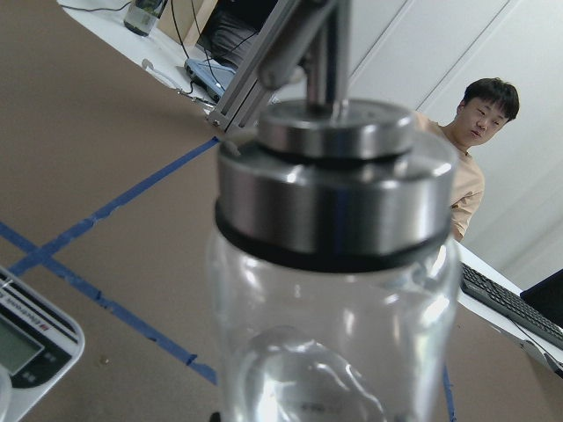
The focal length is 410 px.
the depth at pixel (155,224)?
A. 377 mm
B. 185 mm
A.
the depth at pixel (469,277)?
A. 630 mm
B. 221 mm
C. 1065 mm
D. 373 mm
C.
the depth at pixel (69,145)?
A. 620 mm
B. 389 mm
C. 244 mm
B.
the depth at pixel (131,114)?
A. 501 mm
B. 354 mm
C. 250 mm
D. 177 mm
A.
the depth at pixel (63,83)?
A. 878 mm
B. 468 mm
B.
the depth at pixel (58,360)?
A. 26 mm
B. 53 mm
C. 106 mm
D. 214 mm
D.
